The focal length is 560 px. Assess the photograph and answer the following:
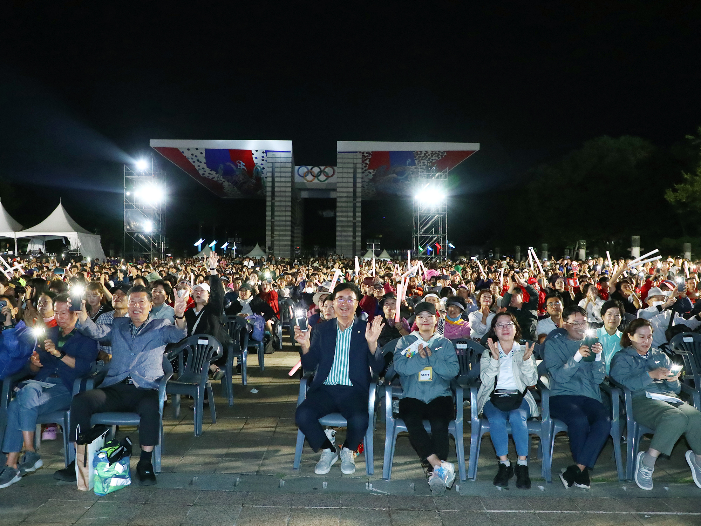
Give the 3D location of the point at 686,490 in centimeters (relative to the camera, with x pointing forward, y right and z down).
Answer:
(376, 224, 151)

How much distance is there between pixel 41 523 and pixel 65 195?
65.9m

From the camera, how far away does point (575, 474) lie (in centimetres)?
382

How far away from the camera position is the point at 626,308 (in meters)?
8.39

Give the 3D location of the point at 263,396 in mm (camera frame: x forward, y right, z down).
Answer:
(6363, -994, 1515)

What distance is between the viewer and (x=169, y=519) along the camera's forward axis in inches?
129

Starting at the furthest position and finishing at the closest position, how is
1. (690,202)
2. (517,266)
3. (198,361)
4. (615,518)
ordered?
1. (690,202)
2. (517,266)
3. (198,361)
4. (615,518)

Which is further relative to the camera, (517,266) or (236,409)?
(517,266)

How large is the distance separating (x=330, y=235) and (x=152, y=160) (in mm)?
47048

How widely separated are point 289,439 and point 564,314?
2545 millimetres

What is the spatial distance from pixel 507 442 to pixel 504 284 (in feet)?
25.6

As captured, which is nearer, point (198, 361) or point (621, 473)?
point (621, 473)

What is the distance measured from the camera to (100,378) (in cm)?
441

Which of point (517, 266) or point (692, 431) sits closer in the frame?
point (692, 431)

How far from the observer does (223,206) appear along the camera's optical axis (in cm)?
7661

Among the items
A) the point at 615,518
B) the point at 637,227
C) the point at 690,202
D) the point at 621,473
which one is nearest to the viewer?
the point at 615,518

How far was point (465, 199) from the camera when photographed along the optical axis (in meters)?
79.9

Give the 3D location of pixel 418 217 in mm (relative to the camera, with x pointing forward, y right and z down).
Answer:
(34629, 4203, -2780)

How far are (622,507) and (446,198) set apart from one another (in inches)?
1272

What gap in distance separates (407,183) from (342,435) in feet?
123

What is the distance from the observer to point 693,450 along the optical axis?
3873 mm

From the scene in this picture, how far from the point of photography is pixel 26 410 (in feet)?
12.9

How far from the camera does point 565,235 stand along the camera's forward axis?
36.5 m
